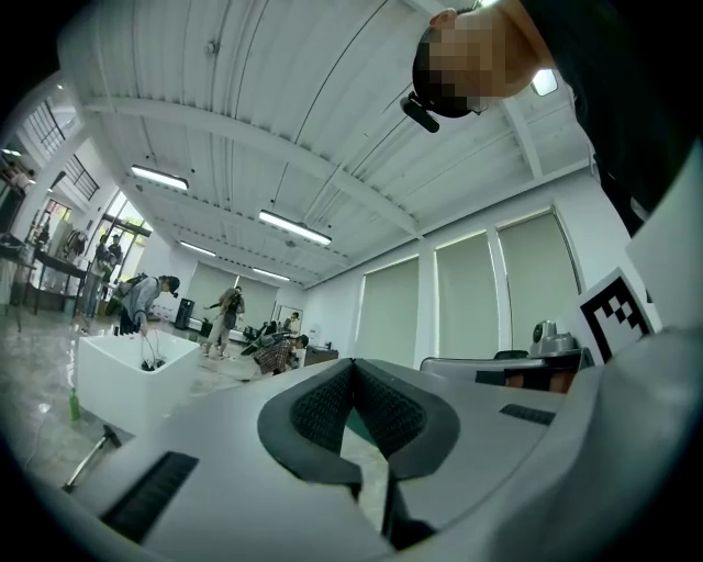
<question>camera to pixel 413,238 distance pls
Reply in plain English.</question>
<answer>Roughly 2.81 meters from the viewpoint.</answer>
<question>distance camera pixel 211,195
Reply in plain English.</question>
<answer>Pixel 211,195 sits about 2.30 meters away.</answer>
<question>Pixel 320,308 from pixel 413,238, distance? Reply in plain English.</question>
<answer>I get 3.44 meters.</answer>
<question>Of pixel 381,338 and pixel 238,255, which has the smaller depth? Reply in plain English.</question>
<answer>It's pixel 381,338.</answer>
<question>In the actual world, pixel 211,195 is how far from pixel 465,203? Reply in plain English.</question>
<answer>That's roughly 4.10 meters.</answer>
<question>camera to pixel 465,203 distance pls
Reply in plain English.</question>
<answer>About 1.84 meters.</answer>
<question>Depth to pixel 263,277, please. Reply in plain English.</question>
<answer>The depth is 5.41 meters.</answer>
